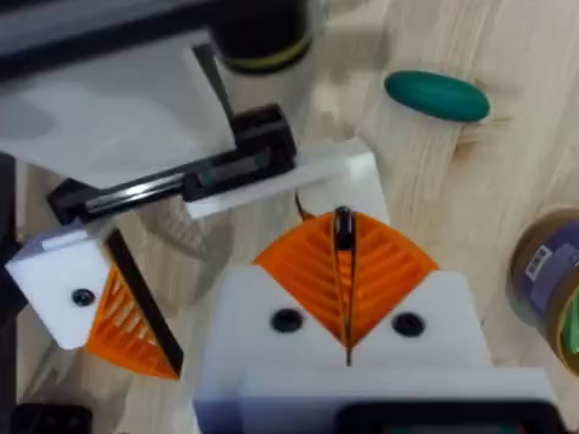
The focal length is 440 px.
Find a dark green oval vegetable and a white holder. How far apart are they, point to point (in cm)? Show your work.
Dark green oval vegetable: at (436, 93), depth: about 35.0 cm
White holder: at (334, 179), depth: about 20.3 cm
Offset across the image: about 11.2 cm
Depth offset = 35.0 - 20.3 = 14.7 cm
Total distance = sqrt(offset across the image^2 + depth offset^2) = sqrt(11.2^2 + 14.7^2) = 18.5 cm
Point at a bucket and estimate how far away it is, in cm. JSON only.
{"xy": [549, 271], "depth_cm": 38.4}
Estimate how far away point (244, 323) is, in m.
0.122
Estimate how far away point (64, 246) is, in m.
0.196
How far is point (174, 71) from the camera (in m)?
0.111
